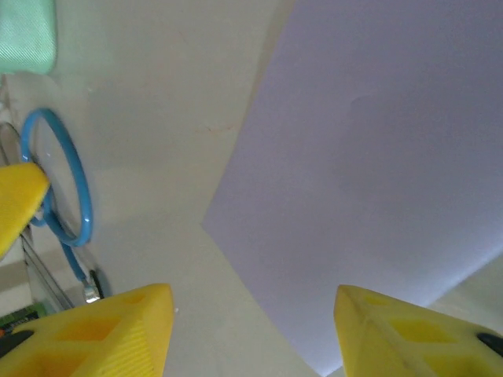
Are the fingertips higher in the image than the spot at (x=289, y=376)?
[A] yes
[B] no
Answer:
[A] yes
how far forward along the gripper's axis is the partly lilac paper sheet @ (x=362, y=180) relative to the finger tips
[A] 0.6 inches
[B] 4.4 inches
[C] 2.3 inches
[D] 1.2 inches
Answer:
[D] 1.2 inches
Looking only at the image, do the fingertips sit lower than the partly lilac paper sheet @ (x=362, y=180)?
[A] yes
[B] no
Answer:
[A] yes
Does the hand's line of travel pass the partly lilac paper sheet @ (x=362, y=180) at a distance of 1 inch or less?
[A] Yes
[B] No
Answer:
[B] No
